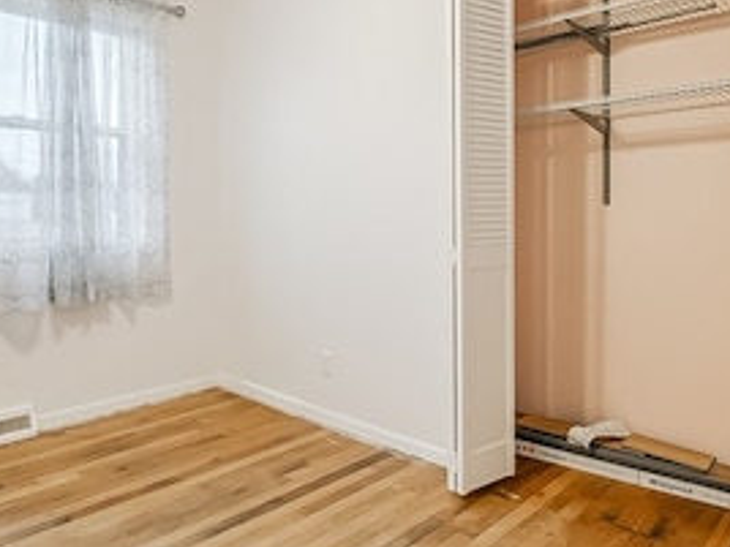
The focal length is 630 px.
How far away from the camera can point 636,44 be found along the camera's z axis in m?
2.99

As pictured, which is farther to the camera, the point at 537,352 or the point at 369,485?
the point at 537,352

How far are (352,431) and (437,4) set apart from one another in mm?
2150

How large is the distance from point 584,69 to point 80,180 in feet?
8.57

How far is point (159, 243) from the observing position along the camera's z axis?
3.59 m

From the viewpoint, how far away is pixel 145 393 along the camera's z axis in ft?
12.0

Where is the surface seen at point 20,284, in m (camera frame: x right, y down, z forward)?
(-1.73, 0.04, 2.95)

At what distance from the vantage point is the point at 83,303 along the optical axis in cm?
327

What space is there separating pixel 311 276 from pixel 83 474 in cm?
151

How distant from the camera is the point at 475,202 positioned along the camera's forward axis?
2636mm

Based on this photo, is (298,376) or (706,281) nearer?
(706,281)

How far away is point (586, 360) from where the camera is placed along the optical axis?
131 inches

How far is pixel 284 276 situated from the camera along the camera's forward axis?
12.1ft

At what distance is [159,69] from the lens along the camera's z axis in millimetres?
3454

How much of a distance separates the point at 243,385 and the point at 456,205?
203 centimetres

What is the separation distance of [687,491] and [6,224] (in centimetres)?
319

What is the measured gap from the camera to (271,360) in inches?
149

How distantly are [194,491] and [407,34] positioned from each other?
226cm

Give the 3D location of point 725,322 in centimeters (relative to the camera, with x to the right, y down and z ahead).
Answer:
(148, 17, 294)

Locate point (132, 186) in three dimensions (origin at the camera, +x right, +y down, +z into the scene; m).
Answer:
(-1.34, -0.51, 3.39)

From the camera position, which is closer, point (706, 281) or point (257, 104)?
point (706, 281)
